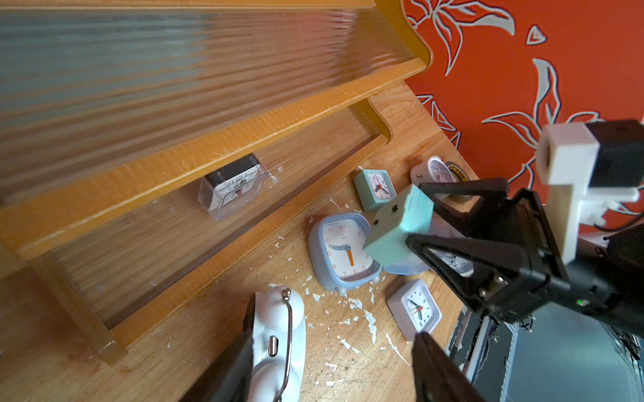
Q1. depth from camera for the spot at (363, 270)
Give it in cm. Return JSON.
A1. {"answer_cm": 33.5}

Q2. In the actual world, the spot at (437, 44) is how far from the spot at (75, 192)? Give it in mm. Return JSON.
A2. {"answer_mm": 853}

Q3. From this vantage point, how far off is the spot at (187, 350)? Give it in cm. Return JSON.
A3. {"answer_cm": 23.6}

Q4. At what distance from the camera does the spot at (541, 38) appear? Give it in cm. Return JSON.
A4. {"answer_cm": 56.8}

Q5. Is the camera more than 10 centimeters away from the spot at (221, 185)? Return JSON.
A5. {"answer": true}

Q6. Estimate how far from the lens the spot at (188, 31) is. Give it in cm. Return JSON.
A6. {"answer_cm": 19.2}

